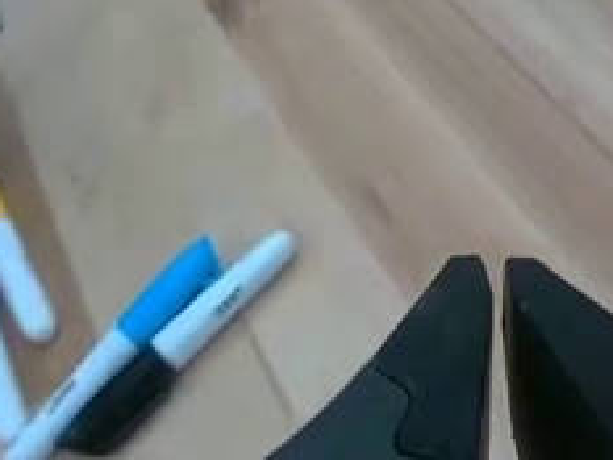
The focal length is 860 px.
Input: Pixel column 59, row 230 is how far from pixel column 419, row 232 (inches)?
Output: 5.2
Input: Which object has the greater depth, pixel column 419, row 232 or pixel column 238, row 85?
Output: pixel column 238, row 85
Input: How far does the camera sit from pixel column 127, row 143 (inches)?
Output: 12.8
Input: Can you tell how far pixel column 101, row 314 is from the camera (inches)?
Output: 11.4
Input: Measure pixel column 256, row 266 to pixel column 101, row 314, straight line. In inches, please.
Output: 2.2
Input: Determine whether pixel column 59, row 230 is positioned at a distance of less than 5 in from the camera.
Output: no
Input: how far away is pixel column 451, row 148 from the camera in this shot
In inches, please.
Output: 10.8
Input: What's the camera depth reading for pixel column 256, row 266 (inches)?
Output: 10.5
